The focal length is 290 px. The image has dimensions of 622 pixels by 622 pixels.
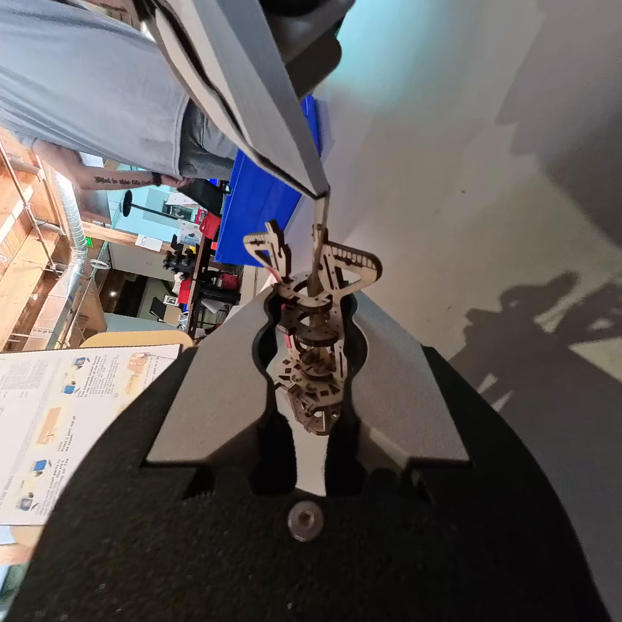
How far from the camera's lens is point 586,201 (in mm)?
114

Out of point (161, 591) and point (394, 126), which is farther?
point (394, 126)

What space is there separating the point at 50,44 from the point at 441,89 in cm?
132.2

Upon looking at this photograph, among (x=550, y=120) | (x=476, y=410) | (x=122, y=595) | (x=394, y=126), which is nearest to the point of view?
(x=122, y=595)

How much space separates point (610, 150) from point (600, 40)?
5.2 centimetres

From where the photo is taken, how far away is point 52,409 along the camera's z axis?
1.687 feet

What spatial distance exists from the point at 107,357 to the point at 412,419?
0.639 meters

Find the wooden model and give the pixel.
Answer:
(311, 350)

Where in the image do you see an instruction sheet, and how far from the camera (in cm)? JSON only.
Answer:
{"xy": [39, 422], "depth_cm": 50.6}

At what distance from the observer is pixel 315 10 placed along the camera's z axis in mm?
94

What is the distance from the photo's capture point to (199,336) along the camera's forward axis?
4392mm

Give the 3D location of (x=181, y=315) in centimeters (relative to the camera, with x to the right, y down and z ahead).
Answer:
(-201.2, 7.9, 452.8)

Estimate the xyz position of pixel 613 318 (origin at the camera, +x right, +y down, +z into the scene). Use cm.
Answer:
(10.3, 0.3, 9.9)

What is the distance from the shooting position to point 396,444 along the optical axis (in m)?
0.065

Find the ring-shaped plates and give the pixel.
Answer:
(302,290)

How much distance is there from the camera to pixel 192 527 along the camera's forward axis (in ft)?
0.157

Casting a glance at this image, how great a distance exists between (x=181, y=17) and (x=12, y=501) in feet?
2.223

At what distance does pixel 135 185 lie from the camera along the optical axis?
1.436 m

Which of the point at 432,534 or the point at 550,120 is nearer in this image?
the point at 432,534

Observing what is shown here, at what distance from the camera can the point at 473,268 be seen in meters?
0.154
